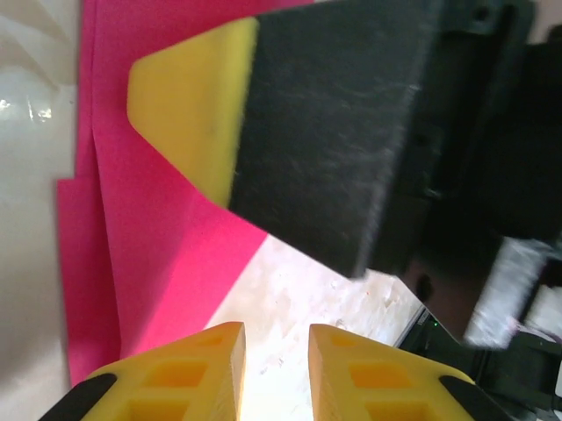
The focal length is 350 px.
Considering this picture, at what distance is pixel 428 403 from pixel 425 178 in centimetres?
4.1

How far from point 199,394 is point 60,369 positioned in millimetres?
59

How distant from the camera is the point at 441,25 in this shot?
6.5cm

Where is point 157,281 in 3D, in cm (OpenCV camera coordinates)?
(-3.8, 2.2, 11.1)

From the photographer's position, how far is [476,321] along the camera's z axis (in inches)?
2.38

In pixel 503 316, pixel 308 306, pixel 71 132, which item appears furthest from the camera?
pixel 308 306

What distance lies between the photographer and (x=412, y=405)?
5.8cm

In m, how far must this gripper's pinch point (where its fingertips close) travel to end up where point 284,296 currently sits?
0.081

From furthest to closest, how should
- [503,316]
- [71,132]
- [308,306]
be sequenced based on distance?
[308,306] → [71,132] → [503,316]

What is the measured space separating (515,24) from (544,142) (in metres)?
0.022

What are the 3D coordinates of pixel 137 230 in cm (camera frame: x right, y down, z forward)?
(-4.1, 0.5, 10.2)

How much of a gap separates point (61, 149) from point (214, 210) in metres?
0.053

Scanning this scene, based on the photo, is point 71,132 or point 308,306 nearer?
point 71,132

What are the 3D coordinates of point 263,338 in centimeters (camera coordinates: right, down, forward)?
(-0.5, 6.1, 16.7)

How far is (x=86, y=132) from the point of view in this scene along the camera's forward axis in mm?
86

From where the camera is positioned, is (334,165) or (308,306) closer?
(334,165)

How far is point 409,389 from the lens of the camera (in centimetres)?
5.9

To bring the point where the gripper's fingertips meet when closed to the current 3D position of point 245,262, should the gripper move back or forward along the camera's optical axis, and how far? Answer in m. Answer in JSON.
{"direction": "forward", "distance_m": 0.050}

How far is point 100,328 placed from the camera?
9.9cm

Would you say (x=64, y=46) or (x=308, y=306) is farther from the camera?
(x=308, y=306)

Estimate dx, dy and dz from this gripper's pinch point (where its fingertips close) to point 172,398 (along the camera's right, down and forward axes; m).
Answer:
(-0.018, -0.003, -0.036)

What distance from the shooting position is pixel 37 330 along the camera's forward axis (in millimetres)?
87

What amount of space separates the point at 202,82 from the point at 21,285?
0.066 metres

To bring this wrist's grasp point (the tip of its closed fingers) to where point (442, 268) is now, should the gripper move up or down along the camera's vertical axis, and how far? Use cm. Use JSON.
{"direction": "up", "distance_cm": 2.3}

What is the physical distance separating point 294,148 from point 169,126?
1.13 inches

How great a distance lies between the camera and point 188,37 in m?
0.102

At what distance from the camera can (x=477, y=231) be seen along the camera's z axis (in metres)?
0.062
